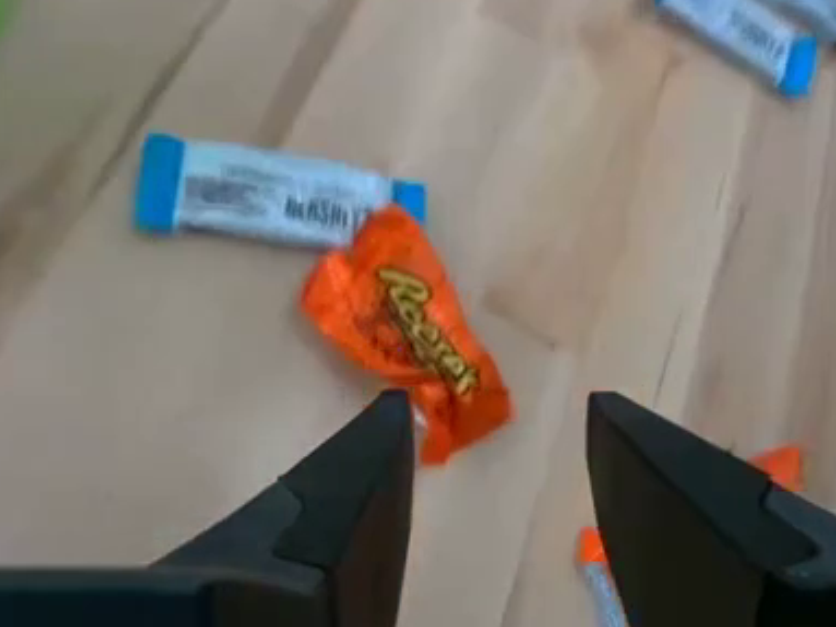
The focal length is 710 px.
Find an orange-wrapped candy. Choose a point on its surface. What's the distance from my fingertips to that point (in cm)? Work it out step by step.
Where the fingertips would meet: pixel (503, 421), depth ≈ 11.0 cm
Orange-wrapped candy: pixel (380, 304), depth ≈ 22.5 cm
Ahead = object depth - fingertip depth = 22.5 - 11.0 = 11.5 cm
Right of the fingertips ≈ -2.8 cm
Down from the fingertips ≈ -1.7 cm
Total distance = √(ahead² + right² + down²) = √(11.5² + (-2.8)² + (-1.7)²) = 12.0 cm
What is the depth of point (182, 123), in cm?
24.3
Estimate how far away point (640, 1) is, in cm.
32.7
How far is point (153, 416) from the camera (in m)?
0.214
